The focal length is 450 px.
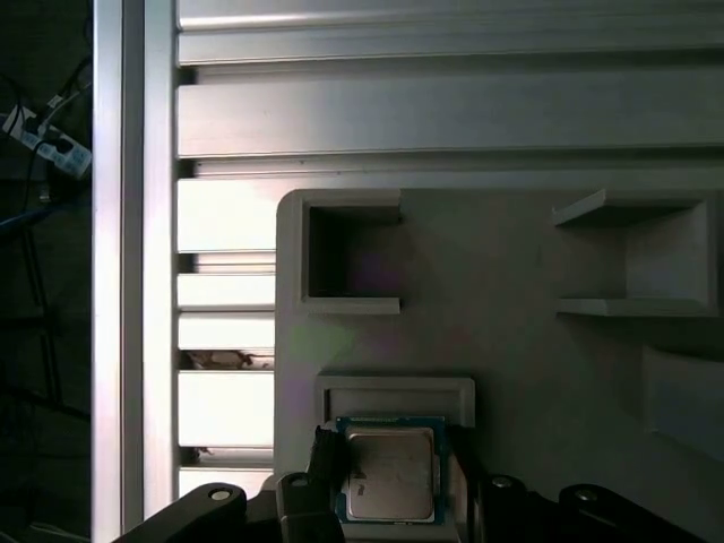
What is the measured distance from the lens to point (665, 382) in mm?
160

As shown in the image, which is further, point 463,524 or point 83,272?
point 83,272

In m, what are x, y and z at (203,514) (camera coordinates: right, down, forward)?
(-0.033, 0.049, 0.091)

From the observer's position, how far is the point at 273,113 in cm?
18.5

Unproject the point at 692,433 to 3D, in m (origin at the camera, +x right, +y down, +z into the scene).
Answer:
(0.109, 0.052, 0.146)

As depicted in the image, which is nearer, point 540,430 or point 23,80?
point 540,430

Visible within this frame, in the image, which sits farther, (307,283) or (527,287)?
(527,287)

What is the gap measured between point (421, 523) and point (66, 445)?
119.8 cm

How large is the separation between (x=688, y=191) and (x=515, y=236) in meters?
0.056

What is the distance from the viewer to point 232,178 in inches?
7.32

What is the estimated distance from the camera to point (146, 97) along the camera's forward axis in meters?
0.187

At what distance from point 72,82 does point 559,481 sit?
1307 millimetres

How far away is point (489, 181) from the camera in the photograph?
0.181 m

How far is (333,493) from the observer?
0.113 meters

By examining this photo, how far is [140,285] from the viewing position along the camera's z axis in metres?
0.187

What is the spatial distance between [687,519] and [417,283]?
0.442 feet

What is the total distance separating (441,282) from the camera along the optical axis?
17.2 centimetres

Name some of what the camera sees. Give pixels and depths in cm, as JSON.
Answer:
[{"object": "cpu", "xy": [389, 484], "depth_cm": 14.7}, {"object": "grey holder block", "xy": [510, 339], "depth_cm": 17.1}]
